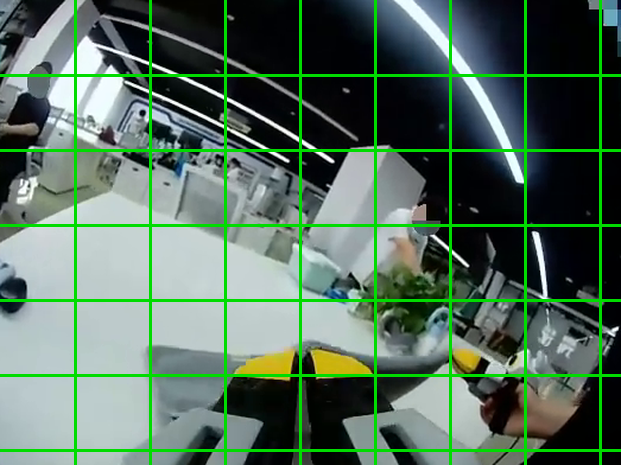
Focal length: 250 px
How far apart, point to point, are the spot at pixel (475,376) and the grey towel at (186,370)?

0.416 metres

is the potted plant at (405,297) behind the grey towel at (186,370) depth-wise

yes

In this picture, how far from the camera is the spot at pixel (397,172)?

3.754 metres

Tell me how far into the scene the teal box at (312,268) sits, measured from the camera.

1.043 metres

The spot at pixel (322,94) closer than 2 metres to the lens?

no

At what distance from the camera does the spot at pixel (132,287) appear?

0.393 metres

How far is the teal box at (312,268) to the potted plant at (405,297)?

0.395 metres

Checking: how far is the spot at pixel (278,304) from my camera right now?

0.732 metres

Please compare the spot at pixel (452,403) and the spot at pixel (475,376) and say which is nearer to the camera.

the spot at pixel (475,376)

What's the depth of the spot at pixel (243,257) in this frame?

1.030 metres

